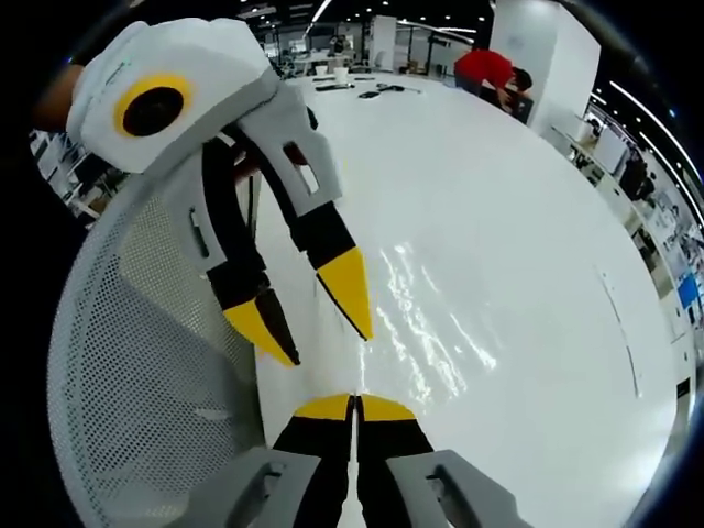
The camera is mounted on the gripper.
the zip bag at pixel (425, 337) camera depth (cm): 20
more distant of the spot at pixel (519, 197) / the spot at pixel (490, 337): spot at pixel (519, 197)
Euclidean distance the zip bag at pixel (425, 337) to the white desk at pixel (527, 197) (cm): 38
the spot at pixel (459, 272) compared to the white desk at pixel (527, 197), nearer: spot at pixel (459, 272)
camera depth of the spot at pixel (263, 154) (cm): 8
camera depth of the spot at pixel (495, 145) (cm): 47
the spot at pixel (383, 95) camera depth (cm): 65
